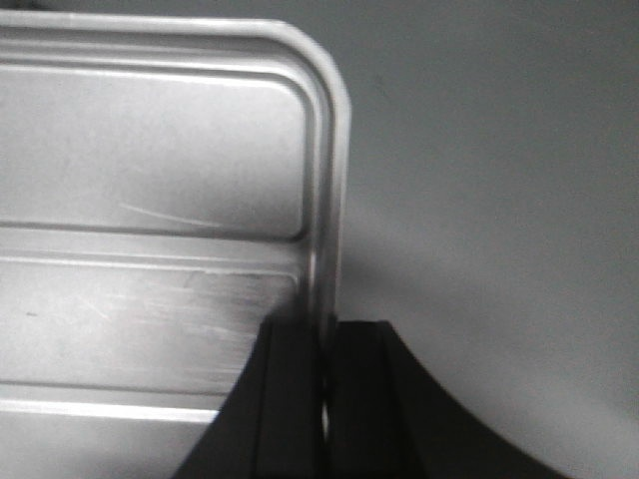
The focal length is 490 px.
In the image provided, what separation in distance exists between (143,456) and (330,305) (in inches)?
2.66

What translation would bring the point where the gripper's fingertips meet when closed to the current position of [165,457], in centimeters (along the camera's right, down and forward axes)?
(-4.1, 3.3, 1.3)

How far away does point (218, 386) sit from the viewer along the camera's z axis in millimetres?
129

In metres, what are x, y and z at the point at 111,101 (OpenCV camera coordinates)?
(-0.045, -0.027, 0.109)

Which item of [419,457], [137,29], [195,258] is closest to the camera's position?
[419,457]

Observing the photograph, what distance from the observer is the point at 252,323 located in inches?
4.81

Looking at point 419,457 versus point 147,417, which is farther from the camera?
point 147,417

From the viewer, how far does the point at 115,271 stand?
0.398 feet

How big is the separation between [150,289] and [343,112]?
64 mm

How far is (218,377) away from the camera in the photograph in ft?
0.419

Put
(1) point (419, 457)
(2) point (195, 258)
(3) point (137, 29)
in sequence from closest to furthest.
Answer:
(1) point (419, 457) → (3) point (137, 29) → (2) point (195, 258)

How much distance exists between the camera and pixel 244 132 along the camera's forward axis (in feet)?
0.363

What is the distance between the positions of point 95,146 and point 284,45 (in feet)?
0.161

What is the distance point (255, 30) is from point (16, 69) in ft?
0.178

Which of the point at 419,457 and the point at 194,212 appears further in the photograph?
the point at 194,212

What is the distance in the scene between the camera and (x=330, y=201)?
110mm

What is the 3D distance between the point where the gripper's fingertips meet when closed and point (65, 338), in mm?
64

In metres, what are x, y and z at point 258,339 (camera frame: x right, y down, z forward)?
(-0.011, 0.021, 0.091)

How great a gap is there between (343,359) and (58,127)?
8.1 cm

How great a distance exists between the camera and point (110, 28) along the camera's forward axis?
3.83 inches

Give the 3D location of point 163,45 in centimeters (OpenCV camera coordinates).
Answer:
(-3.2, -3.6, 10.1)

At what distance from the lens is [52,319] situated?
125 millimetres

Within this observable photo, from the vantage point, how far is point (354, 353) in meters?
0.099

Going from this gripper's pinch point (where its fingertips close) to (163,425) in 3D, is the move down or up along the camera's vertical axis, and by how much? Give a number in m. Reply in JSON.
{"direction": "down", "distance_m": 0.023}

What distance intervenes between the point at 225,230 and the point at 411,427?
63 millimetres
